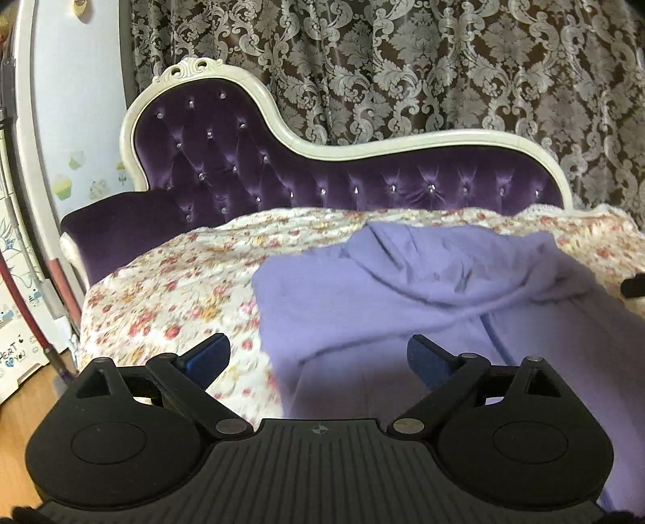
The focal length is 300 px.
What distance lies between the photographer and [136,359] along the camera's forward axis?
328mm

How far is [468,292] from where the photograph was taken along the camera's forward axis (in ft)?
0.912

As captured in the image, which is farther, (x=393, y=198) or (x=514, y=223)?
(x=393, y=198)

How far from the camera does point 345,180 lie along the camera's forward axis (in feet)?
2.545

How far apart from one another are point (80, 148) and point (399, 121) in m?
0.950

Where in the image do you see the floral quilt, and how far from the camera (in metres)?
(169,298), 0.421 metres

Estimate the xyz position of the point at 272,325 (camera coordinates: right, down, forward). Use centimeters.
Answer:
(-4.5, 5.5, 29.0)

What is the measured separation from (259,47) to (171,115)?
0.344 metres

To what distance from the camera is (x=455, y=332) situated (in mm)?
263

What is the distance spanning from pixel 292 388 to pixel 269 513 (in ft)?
0.709

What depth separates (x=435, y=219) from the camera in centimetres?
63.6

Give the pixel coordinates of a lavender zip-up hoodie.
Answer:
(423, 298)

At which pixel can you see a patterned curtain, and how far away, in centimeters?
(403, 61), 57.0 centimeters

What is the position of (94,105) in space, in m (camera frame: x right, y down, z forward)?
(-0.721, -0.527, 0.653)

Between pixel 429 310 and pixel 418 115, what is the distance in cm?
59.0

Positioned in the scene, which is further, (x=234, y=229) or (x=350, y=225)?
(x=234, y=229)

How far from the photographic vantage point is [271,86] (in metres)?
0.774

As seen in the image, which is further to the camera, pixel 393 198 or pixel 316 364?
pixel 393 198

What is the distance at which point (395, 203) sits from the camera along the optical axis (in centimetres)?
73.9

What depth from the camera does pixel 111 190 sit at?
0.788 m
